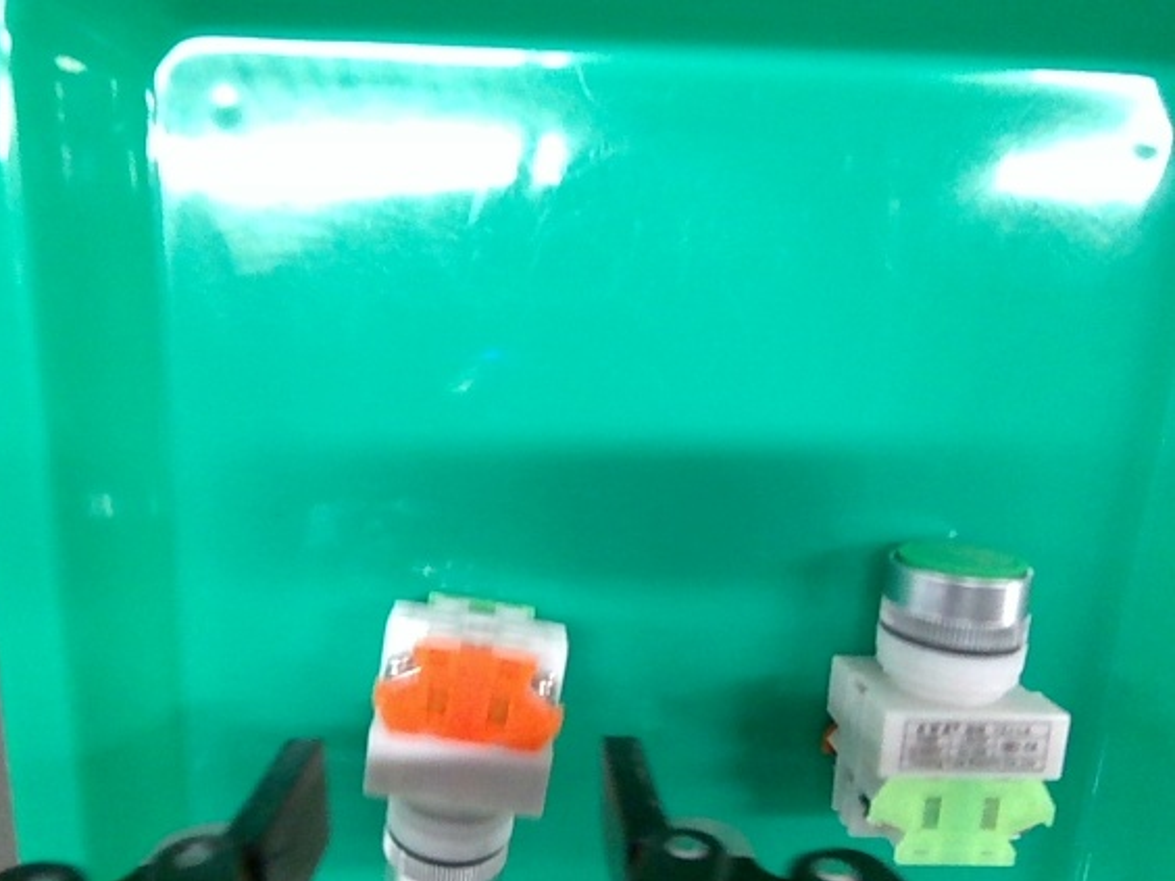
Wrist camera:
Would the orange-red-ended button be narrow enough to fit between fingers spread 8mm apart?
Nope.

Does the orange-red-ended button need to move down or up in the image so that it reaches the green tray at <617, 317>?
up

